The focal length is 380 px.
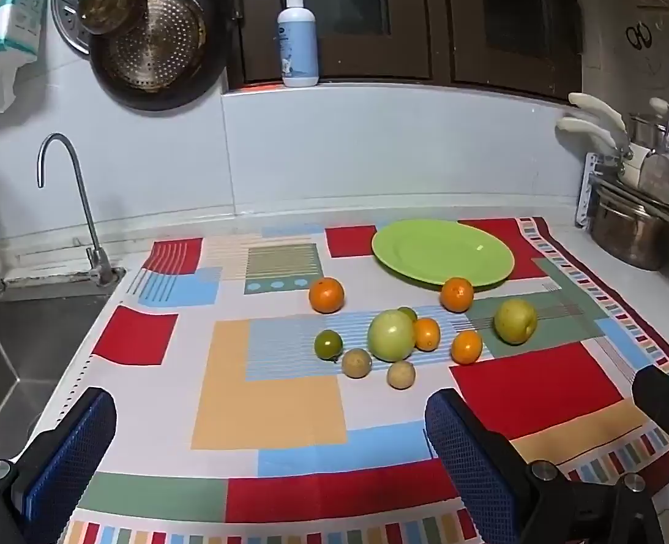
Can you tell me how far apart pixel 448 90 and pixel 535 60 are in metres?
0.268

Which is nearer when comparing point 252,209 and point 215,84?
point 215,84

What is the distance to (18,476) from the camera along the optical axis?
0.164ft

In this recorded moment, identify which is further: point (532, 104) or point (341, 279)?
point (532, 104)

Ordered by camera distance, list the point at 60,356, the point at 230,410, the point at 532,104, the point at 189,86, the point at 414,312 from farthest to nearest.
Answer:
the point at 532,104, the point at 60,356, the point at 189,86, the point at 414,312, the point at 230,410

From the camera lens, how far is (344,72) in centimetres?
59.0

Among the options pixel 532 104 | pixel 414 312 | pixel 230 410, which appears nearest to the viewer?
pixel 230 410

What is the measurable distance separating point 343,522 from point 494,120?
651 millimetres

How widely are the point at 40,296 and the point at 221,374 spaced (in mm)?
417

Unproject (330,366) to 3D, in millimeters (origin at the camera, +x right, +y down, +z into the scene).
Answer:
(-3, 91, 355)

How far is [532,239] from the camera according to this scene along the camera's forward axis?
2.053 feet

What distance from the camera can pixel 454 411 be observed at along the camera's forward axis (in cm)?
9.9

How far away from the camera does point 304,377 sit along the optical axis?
0.343 meters

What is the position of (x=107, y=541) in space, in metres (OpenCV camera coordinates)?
(-0.149, 0.190, 0.175)

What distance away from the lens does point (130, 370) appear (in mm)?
333

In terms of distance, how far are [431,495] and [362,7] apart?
69.6cm

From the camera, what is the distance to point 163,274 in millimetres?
511

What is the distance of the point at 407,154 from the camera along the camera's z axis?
24.05 inches

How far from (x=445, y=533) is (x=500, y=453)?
0.187 metres

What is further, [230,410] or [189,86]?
[189,86]

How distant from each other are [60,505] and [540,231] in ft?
2.492

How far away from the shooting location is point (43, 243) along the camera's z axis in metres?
0.556

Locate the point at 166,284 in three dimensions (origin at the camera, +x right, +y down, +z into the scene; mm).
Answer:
(-233, 17, 488)
